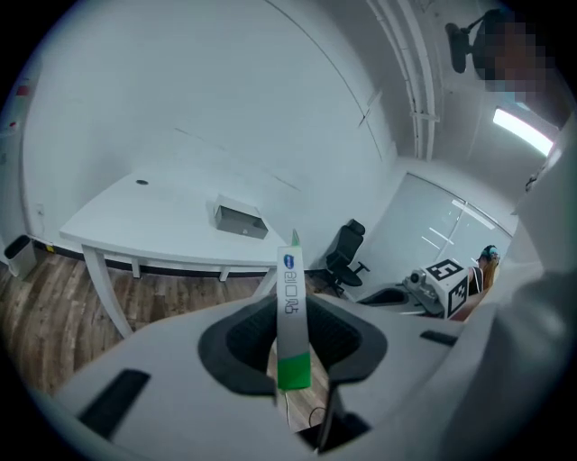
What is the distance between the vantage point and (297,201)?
47.67 inches

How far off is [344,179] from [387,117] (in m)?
1.121

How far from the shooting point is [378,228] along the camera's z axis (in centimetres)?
203.4

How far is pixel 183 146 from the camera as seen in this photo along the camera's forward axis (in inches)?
20.99

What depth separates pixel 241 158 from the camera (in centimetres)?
75.1

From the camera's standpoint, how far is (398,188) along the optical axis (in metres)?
1.849

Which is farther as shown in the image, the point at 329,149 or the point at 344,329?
the point at 329,149

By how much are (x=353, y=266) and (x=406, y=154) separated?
220.7cm

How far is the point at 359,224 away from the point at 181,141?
2256mm

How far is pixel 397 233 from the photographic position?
1.804 m

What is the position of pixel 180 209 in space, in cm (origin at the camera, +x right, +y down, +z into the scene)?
(-45.5, -8.6, 46.7)

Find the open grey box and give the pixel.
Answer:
(240,219)

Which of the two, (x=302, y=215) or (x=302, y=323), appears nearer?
(x=302, y=323)

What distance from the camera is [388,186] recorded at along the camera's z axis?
1.978 meters

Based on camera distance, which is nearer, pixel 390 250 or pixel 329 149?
pixel 329 149

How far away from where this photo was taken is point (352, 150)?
1.234 m

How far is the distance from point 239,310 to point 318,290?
203.9cm

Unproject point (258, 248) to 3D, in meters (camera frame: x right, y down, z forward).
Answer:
(-0.140, 0.076, 0.565)
